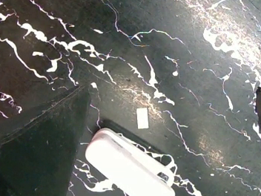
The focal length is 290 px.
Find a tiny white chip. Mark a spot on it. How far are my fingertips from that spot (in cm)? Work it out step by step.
Where the fingertips would meet: at (170, 93), depth: about 14.9 cm
Tiny white chip: at (142, 116), depth: about 32.8 cm
Ahead = object depth - fingertip depth = 32.8 - 14.9 = 17.9 cm
Right of the fingertips: about -3.4 cm
Down from the fingertips: about 4.9 cm
Distance = sqrt(ahead^2 + right^2 + down^2) = sqrt(17.9^2 + (-3.4)^2 + 4.9^2) = 18.9 cm
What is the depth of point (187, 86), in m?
0.327
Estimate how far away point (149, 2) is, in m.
0.309
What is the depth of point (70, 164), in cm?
12.6
